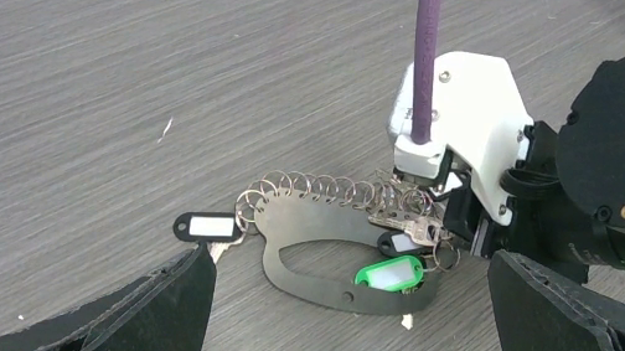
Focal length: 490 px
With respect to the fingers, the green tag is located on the right.
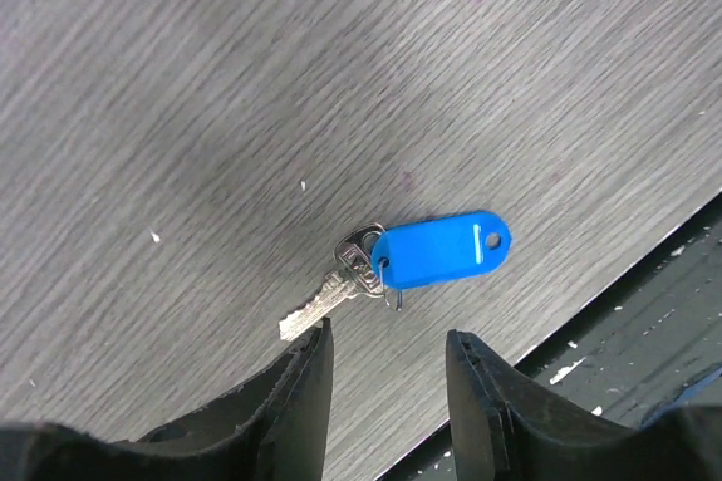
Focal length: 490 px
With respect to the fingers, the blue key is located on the right.
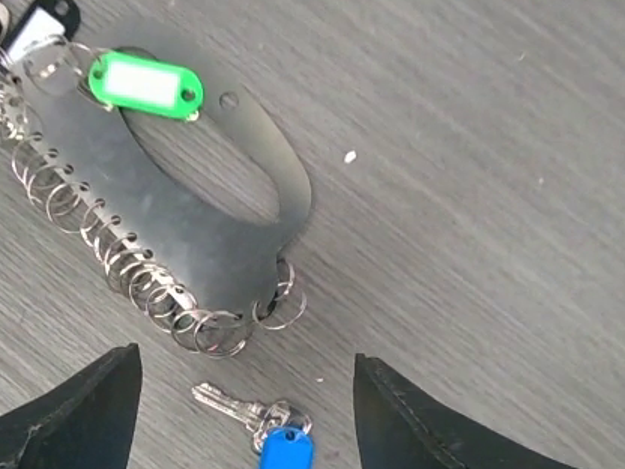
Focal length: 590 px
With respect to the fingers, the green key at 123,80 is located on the left.
